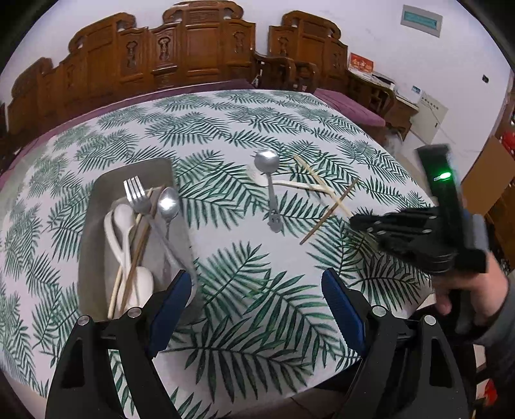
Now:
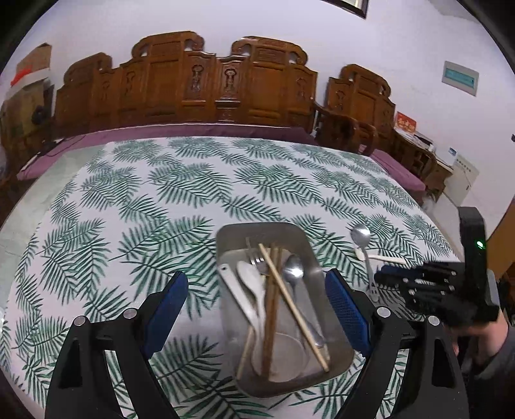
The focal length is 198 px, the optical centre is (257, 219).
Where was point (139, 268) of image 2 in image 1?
[57, 232]
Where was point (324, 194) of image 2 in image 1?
[234, 128]
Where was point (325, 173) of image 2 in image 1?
[243, 111]
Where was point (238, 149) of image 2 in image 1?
[157, 108]
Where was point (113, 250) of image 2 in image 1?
[44, 224]
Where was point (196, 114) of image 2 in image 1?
[135, 88]
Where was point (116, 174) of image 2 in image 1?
[52, 163]
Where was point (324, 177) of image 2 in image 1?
[240, 114]
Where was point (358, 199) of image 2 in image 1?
[277, 129]
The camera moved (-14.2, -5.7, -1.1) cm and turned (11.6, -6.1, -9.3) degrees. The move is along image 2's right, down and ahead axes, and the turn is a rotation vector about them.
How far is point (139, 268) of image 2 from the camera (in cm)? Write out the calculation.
Match in image 1: (57, 232)
Lens distortion: too large to triangulate
Depth by eye ≈ 24.1 cm
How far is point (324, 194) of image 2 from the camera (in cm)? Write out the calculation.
Match in image 1: (234, 128)
Lens distortion: too large to triangulate
Depth by eye ≈ 45.8 cm
